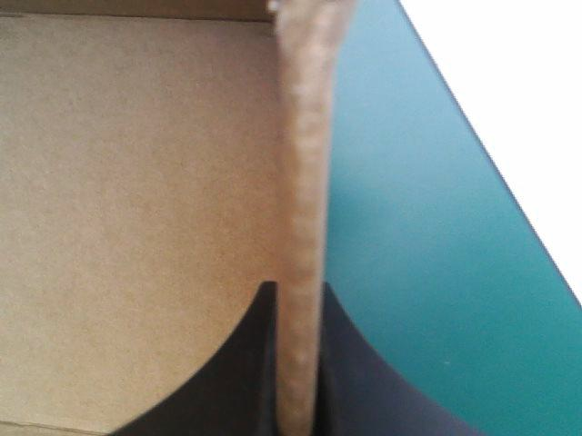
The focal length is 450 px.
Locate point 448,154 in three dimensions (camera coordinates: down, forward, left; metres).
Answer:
(-0.021, 0.228, -0.080)

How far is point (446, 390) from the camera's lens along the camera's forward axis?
0.242m

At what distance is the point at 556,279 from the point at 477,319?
45 mm

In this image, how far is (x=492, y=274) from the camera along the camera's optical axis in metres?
0.235

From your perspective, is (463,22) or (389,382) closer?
(389,382)

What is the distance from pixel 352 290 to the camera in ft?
0.776

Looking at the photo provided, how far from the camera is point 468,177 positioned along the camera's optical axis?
22.9 cm

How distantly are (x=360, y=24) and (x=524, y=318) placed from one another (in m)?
0.173

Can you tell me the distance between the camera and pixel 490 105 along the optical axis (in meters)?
0.225

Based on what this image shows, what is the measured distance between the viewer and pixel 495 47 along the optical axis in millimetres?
221

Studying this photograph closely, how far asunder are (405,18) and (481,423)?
0.216m

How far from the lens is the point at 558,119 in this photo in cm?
22.6

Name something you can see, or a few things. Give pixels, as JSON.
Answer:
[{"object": "raised wall", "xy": [300, 181]}]

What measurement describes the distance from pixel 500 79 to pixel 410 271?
0.106 metres

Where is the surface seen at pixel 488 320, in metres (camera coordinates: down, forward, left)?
(0.065, 0.238, -0.104)

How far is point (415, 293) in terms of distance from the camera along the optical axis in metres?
0.237
